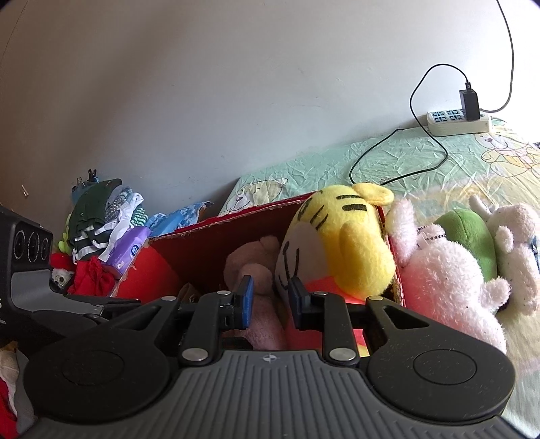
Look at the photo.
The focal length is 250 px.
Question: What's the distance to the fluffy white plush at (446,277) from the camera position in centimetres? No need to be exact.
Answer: 14 centimetres

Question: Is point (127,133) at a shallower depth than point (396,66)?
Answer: nope

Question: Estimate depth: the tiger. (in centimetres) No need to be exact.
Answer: 13 centimetres

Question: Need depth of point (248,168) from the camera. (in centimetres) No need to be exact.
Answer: 71 centimetres

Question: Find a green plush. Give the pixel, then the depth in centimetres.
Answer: (473,236), 18 centimetres

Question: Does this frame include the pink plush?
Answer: yep

